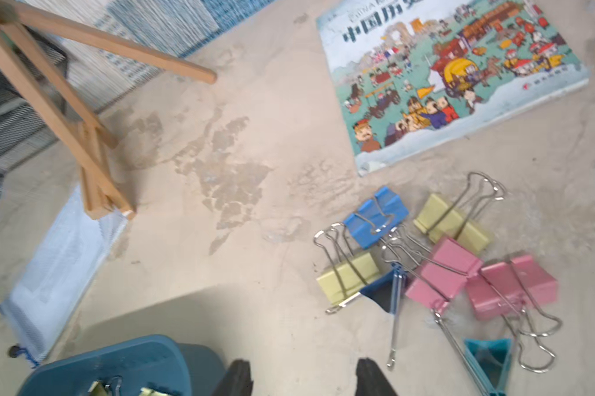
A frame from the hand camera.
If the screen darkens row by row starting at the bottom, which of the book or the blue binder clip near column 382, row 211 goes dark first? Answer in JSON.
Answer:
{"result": "the blue binder clip"}
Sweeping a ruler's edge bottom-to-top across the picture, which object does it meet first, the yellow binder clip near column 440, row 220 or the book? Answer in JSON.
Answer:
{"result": "the yellow binder clip"}
